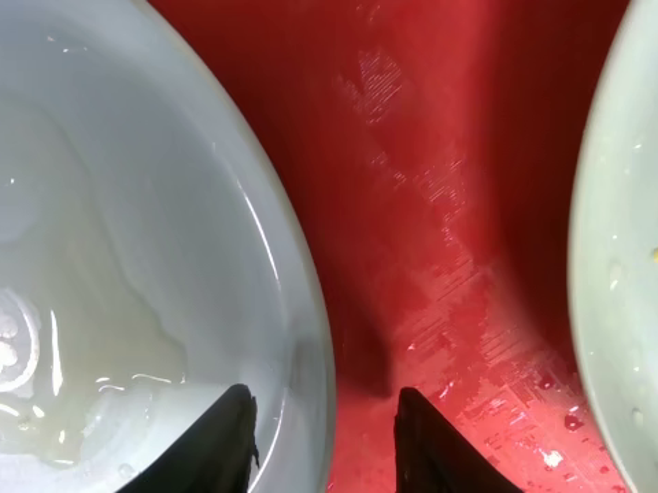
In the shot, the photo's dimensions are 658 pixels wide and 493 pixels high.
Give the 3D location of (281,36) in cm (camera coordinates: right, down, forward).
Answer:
(-1.0, -4.3, 8.9)

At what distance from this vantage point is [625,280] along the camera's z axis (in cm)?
8.9

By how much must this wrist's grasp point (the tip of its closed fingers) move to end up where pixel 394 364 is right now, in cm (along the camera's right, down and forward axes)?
(1.7, -0.7, 0.8)

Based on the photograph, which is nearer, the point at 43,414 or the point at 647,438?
the point at 647,438

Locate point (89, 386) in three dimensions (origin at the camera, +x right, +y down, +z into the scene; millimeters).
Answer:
(-61, 36, 112)

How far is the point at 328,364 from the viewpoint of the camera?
0.331 ft

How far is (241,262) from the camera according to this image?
0.325 feet

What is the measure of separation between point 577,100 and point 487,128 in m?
0.017

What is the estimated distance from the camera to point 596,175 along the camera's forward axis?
0.085 meters

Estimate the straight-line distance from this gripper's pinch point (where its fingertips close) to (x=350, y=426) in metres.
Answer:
0.018

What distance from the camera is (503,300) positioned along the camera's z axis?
0.096 m

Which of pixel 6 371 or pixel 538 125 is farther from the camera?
pixel 6 371

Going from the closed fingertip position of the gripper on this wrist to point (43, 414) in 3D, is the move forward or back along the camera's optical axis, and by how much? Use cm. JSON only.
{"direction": "forward", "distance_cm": 2.0}

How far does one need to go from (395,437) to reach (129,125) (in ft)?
0.289

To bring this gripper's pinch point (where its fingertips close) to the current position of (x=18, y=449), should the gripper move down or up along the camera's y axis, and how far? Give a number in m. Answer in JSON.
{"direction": "down", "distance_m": 0.021}

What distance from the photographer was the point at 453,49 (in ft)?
0.282

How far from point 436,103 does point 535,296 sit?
46 millimetres

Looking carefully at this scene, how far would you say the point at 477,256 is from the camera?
0.311 feet

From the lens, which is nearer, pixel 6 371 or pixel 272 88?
pixel 272 88

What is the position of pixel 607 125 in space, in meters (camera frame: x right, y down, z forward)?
(0.052, -0.023, 0.083)

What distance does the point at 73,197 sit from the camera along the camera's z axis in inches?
3.95

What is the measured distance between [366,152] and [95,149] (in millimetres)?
60

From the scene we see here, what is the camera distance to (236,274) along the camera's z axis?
0.328 feet

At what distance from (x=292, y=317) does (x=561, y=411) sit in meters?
0.064

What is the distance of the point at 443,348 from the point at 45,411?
103 mm
